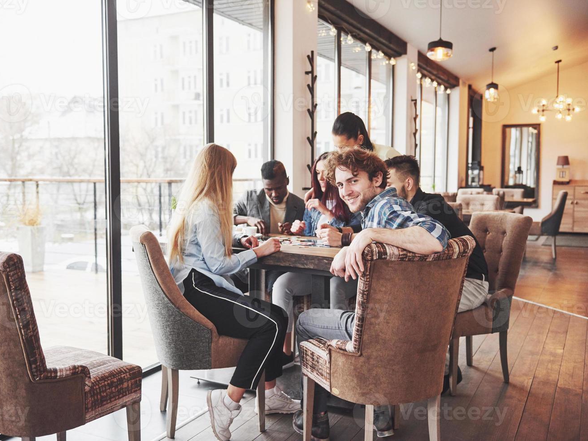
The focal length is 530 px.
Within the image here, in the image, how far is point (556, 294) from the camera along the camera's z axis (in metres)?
5.35

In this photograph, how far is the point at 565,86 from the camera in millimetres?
11795

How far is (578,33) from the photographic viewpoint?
28.6 feet

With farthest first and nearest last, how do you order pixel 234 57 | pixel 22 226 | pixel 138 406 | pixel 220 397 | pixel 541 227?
pixel 541 227 > pixel 234 57 > pixel 22 226 > pixel 220 397 > pixel 138 406

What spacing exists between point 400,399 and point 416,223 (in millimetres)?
609

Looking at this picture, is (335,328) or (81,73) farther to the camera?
(81,73)

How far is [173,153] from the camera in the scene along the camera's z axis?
3.81 metres

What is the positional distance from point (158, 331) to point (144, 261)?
34 cm

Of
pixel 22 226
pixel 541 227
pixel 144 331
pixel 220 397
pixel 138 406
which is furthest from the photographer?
pixel 541 227

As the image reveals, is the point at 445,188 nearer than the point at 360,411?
No

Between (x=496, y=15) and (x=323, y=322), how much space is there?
6150 millimetres

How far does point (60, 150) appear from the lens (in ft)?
9.76

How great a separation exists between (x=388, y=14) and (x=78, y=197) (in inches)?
183

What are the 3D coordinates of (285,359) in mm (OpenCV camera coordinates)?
(-50, 813, 3084)

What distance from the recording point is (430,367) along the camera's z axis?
1.86 meters

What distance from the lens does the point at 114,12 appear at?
9.67ft

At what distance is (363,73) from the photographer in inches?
268

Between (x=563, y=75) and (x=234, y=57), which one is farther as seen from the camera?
(x=563, y=75)

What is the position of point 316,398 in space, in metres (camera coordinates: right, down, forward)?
(0.10, 0.78, 2.31)

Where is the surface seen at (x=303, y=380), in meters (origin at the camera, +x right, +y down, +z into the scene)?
(0.04, 0.65, 2.16)

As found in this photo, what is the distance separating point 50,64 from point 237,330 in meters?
1.81

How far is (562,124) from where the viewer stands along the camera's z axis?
11.8 metres

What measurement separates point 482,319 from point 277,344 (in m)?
1.16
